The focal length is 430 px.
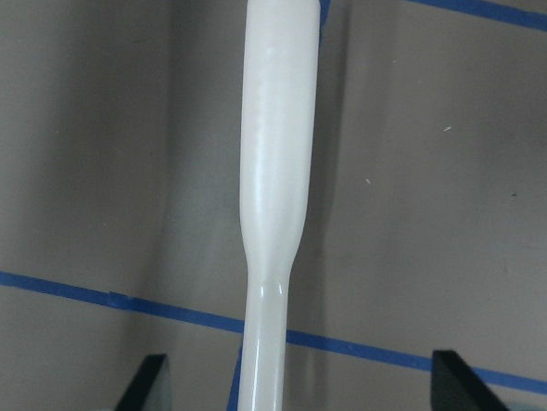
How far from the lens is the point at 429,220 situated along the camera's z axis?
0.289 meters

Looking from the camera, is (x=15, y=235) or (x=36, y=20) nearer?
(x=36, y=20)

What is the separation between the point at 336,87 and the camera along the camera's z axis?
27.5 cm

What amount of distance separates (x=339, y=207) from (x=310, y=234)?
0.089 ft

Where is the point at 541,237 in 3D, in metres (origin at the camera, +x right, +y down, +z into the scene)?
(0.181, 0.022, 0.290)

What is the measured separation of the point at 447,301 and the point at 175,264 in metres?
0.190

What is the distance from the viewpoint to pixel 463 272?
29.4 centimetres

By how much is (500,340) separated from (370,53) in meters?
0.218

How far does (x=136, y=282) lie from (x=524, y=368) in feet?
0.923

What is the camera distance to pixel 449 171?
28.3 cm

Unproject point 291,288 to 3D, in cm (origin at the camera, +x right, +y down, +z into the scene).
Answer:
(1.3, 5.8, 29.8)

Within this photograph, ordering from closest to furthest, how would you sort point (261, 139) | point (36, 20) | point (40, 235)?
point (261, 139) < point (36, 20) < point (40, 235)

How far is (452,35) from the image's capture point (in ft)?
0.881

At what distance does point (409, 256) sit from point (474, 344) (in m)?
0.081

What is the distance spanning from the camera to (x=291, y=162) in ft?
0.759

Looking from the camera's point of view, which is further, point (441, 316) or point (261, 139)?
point (441, 316)

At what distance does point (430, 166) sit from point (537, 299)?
0.397 feet

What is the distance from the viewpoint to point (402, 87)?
0.274 metres

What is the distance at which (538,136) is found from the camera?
278mm

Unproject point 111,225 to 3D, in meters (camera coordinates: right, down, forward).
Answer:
(-0.111, 0.014, 0.293)

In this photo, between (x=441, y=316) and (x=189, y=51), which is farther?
(x=441, y=316)

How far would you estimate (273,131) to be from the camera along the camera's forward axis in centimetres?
22.8

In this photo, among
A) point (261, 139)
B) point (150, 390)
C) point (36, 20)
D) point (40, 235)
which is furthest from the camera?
point (40, 235)
